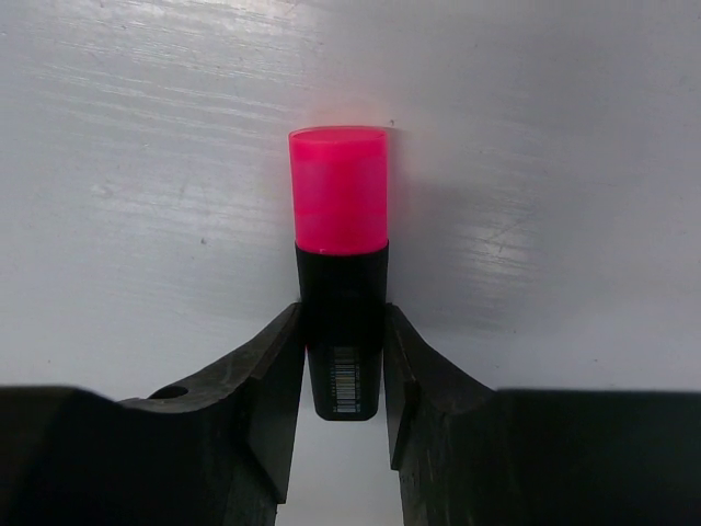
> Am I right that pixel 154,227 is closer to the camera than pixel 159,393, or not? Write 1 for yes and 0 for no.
0
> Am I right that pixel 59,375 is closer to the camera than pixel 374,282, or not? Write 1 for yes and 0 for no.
0
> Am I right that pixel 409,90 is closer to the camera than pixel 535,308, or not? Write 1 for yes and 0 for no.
1
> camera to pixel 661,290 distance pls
~14.4 cm
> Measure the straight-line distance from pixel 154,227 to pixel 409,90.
~8.8 cm
